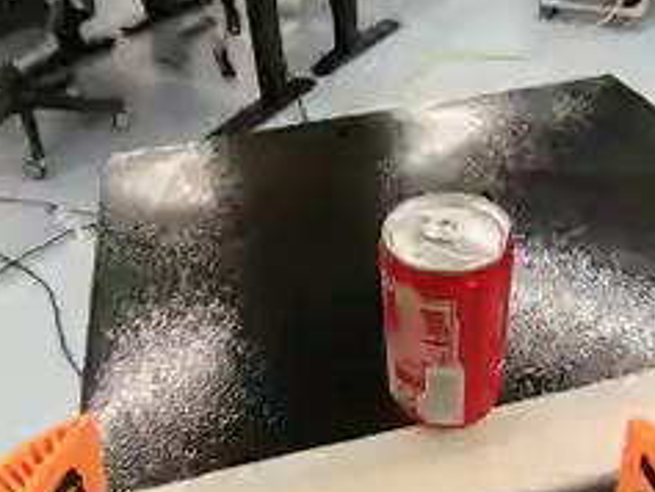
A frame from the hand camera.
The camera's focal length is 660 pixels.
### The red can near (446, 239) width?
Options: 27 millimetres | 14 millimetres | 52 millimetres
52 millimetres

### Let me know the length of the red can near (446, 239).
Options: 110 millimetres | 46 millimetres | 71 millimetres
110 millimetres

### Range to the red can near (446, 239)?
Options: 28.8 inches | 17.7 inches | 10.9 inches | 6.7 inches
10.9 inches

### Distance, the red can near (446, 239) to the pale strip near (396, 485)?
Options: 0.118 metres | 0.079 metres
0.118 metres

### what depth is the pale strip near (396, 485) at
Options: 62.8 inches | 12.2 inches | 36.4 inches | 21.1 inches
12.2 inches

